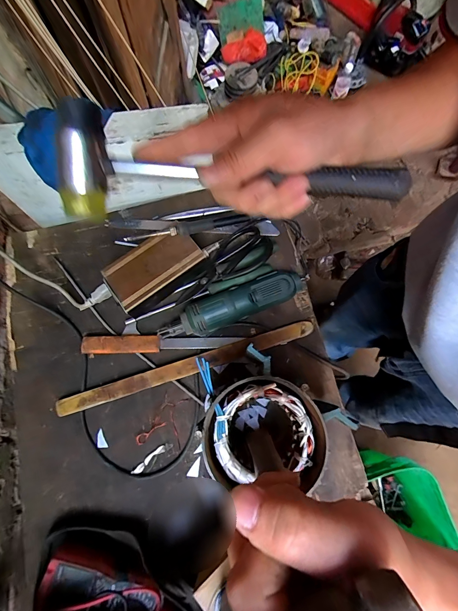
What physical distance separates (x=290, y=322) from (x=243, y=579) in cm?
37.2

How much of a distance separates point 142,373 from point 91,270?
186 millimetres

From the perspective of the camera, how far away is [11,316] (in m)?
0.444

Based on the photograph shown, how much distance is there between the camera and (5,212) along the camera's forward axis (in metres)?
0.626

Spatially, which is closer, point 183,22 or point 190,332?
point 190,332

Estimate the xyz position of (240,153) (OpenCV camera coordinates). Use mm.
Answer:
(8, -108, 212)

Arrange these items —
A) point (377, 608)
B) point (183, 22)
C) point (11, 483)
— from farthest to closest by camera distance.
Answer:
point (183, 22) > point (11, 483) > point (377, 608)

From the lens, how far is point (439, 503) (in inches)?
33.56

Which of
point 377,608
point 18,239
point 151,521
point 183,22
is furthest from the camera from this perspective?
point 183,22

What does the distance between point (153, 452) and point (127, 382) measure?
10.2 centimetres

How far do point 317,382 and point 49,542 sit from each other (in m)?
0.397

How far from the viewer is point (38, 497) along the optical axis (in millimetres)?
393

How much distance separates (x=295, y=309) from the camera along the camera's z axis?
469mm

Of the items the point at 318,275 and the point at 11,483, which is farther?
the point at 318,275

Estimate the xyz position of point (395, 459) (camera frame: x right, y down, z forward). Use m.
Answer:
(0.501, 0.463, 0.896)

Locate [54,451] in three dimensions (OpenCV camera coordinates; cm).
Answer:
(-24.1, 20.2, 41.1)

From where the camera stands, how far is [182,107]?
0.434m

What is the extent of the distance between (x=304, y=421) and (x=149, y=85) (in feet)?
2.513

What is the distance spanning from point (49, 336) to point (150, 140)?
32.4 cm

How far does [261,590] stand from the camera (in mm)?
108

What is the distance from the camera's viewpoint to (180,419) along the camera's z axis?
1.398 ft

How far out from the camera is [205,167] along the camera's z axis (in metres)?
0.223

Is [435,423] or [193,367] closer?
[193,367]
